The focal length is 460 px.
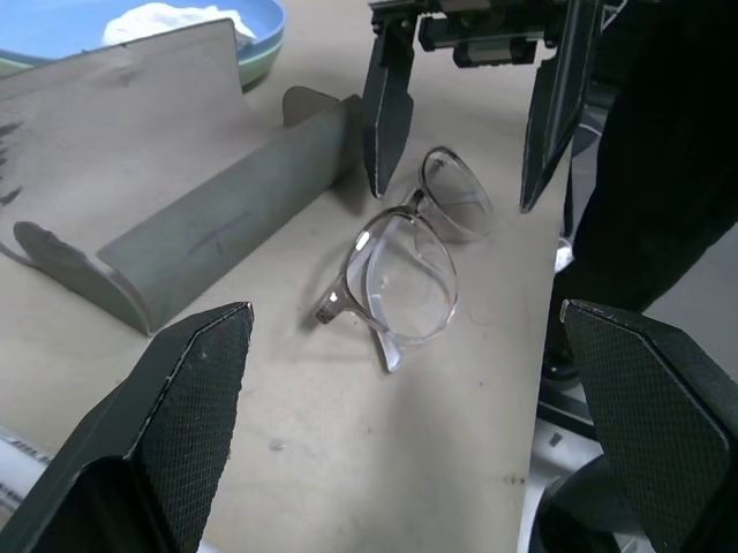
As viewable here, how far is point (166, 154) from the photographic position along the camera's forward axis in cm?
22.2

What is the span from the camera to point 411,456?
0.415 feet

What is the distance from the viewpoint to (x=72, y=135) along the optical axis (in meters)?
0.186

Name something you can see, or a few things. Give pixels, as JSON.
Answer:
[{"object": "glasses", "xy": [404, 259]}]

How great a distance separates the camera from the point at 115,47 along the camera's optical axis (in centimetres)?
19.3

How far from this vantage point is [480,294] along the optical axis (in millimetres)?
179

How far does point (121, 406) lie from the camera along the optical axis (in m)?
0.061

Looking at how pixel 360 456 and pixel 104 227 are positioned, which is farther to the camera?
pixel 104 227

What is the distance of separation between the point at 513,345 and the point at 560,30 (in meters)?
0.122

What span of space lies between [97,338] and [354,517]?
9.7 centimetres

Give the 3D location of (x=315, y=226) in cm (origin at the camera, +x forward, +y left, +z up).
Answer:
(19.6, 2.3, 2.2)

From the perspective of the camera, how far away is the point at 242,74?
27.4 centimetres

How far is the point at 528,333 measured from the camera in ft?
0.548

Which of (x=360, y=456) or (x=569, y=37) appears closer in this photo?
(x=360, y=456)

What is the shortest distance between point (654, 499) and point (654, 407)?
1.4 centimetres

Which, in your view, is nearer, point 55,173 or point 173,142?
point 55,173

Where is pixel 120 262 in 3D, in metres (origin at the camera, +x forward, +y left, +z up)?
(0.127, 0.070, 0.004)

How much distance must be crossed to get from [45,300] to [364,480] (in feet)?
0.401
